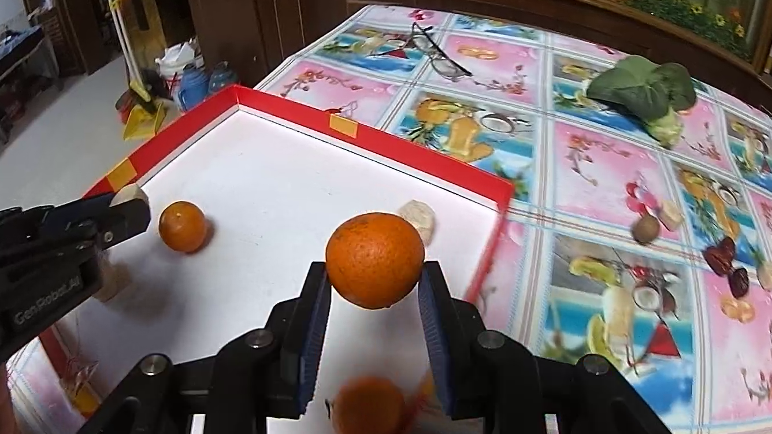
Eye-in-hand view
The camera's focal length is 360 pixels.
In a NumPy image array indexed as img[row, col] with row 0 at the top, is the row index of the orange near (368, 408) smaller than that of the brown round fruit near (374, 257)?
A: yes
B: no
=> B: no
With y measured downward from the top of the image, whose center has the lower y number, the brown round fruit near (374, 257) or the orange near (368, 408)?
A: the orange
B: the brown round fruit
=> B: the brown round fruit
